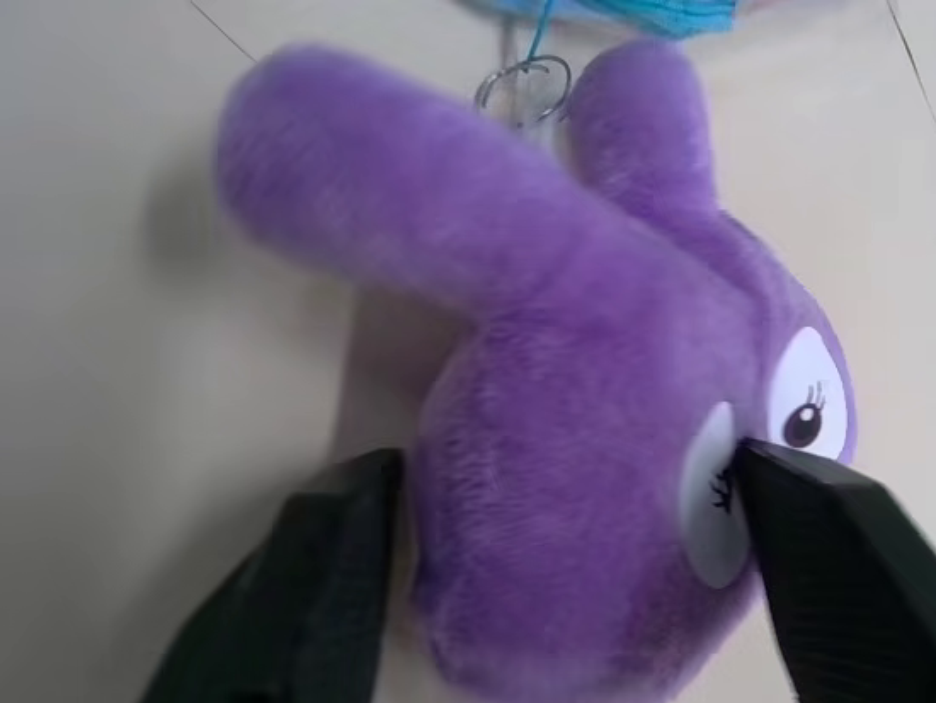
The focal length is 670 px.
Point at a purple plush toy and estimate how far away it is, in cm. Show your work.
Position in the image: (545, 392)
Opposite edges: (451, 99), (707, 656)
Span in the image = √((707 − 451)² + (656 − 99)²) = 613 px
Real span ≈ 8.4 cm
Depth = focal length × real span / span in the image = 670 × 8.4 / 613 = 9.2 cm
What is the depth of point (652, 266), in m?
0.094
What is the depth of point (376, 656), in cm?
8.1
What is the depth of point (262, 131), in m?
0.078
